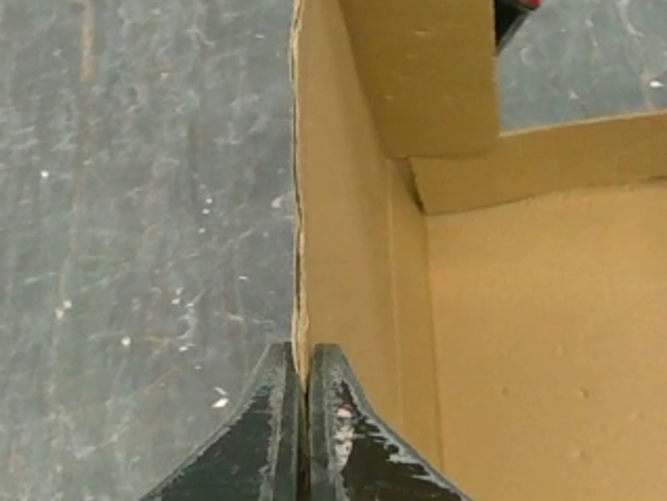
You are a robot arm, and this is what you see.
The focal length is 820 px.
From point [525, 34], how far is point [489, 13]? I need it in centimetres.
23.2 centimetres.

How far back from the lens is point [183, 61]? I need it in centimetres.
57.0 centimetres.

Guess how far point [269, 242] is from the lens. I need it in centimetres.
48.7 centimetres.

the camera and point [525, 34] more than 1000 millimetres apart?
No.

